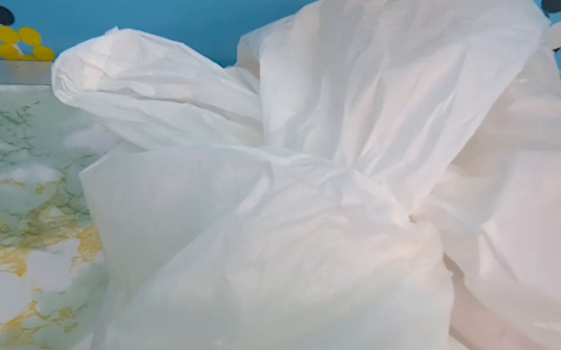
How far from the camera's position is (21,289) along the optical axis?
228 mm

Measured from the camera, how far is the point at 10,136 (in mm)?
273

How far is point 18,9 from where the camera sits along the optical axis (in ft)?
0.99

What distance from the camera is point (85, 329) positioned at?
0.22 metres

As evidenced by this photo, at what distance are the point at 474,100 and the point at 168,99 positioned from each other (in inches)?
4.52

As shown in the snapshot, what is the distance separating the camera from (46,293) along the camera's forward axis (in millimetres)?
229

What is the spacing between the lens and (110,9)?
307mm

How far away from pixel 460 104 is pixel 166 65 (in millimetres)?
116

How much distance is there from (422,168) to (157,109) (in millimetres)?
103

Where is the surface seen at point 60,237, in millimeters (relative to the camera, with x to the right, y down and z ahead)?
(-122, 32, 245)

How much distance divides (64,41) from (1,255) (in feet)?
0.50

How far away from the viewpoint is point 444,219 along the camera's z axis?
0.465ft

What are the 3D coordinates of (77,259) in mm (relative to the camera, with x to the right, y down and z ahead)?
(-110, 43, 240)

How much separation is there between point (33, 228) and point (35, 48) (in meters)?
0.14

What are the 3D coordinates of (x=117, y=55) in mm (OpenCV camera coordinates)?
(-69, -46, 193)

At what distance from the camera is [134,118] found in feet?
0.59

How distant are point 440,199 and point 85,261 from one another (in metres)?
0.18

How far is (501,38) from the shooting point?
16.7 cm
